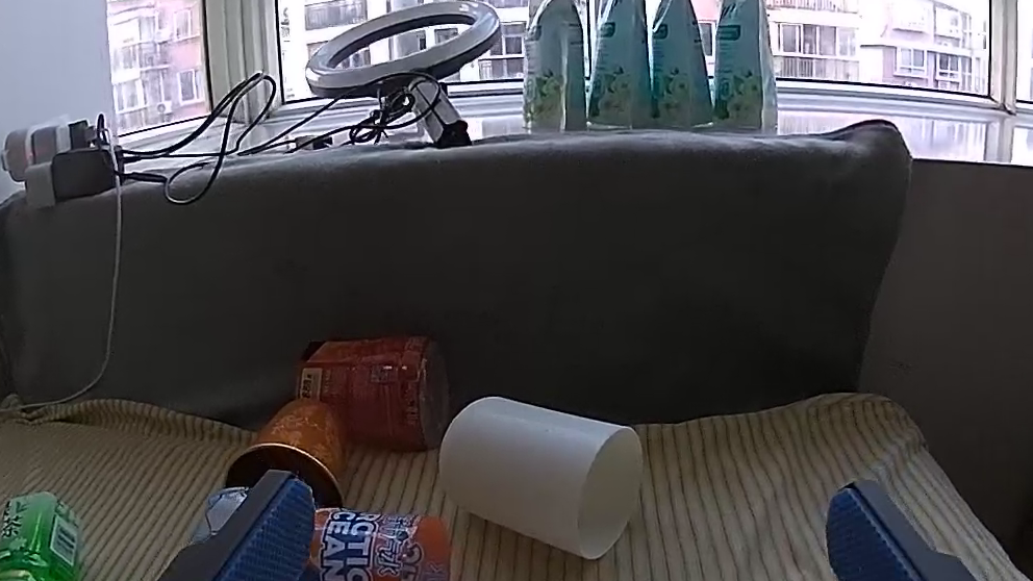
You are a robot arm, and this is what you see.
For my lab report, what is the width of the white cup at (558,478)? Best guess: 6.6 centimeters.
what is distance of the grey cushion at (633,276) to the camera It's 46.2 centimeters away.
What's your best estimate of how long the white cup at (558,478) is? I'd put the white cup at (558,478) at 11.3 centimeters.
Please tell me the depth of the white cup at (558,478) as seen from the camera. It's roughly 30.7 centimeters from the lens.
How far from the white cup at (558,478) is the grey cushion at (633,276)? That's roughly 19.4 centimeters.
